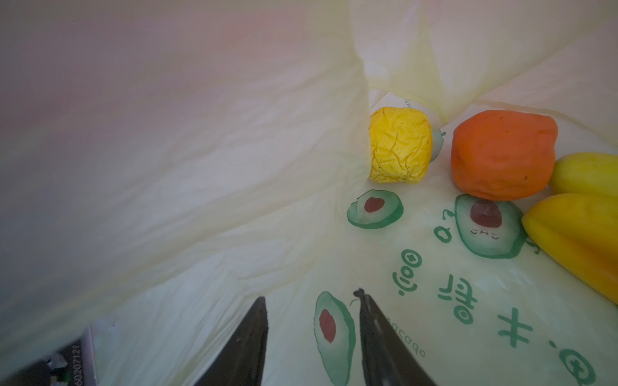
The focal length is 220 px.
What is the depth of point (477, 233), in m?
0.195
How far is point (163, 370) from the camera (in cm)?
16.9
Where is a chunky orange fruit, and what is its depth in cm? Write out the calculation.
Position in the image: (501, 153)
Edge pixels: (499, 200), (507, 111)
Size in the image = √((507 - 499)² + (200 - 111)²) = 89 px
Physical size ≈ 7.5 cm
Distance from the camera = focal length × physical size / size in the image = 220 × 7.5 / 89 = 18.5 cm
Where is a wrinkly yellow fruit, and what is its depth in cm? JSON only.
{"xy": [399, 145], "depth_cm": 18.4}
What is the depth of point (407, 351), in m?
0.064
